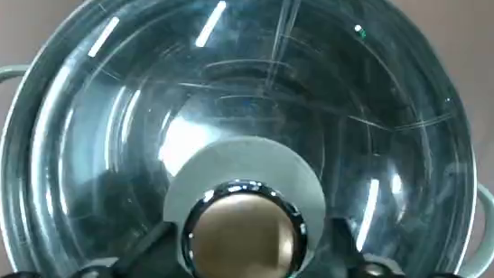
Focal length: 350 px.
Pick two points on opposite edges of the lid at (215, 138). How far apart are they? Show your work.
Physical span ≈ 22.4 cm
Edge pixels: (32, 138), (469, 138)
Span in pixels = 469 - 32 = 437 px
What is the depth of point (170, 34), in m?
0.195
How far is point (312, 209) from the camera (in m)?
0.139
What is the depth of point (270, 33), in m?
0.210
